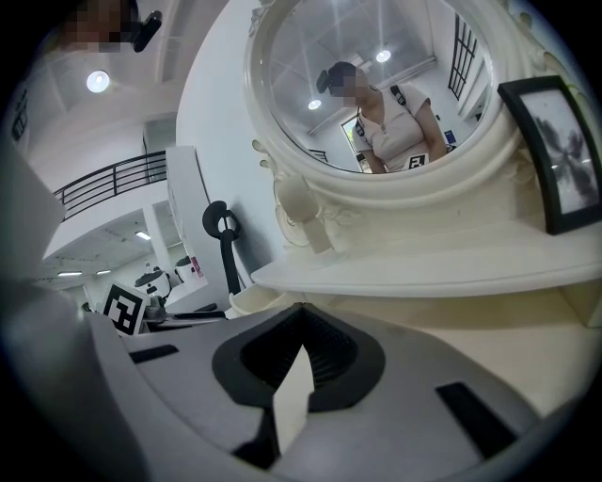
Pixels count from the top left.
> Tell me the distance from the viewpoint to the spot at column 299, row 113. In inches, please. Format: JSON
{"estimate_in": 11}
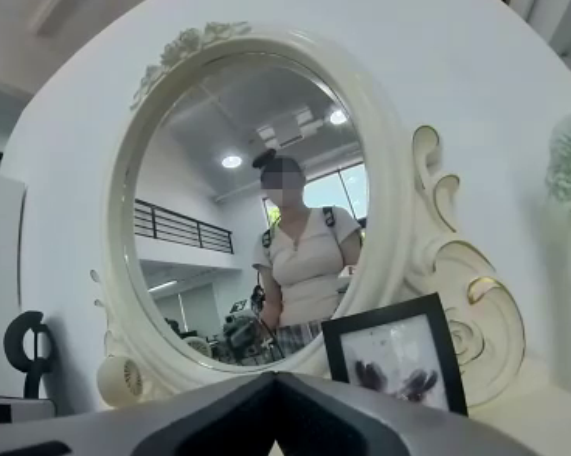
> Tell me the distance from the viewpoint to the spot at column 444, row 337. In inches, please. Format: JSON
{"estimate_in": 7}
